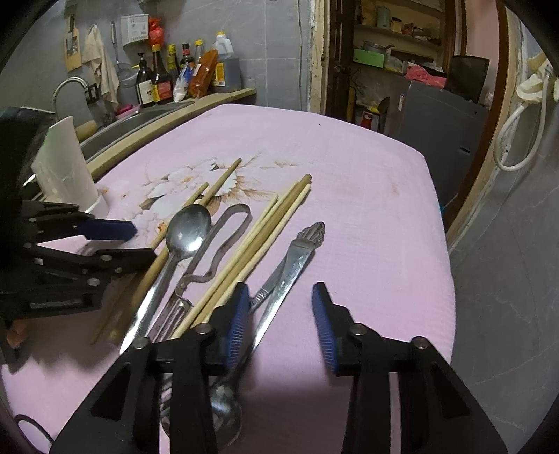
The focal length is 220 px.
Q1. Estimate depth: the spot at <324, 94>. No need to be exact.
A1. 643 millimeters

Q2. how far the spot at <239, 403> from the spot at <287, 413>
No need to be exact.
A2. 27 millimeters

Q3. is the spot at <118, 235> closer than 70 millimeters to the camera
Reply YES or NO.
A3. NO

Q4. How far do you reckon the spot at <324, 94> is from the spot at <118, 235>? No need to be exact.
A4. 765 millimeters

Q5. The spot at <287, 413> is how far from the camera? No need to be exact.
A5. 84 millimeters

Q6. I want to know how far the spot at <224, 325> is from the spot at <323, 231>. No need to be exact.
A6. 115 millimeters

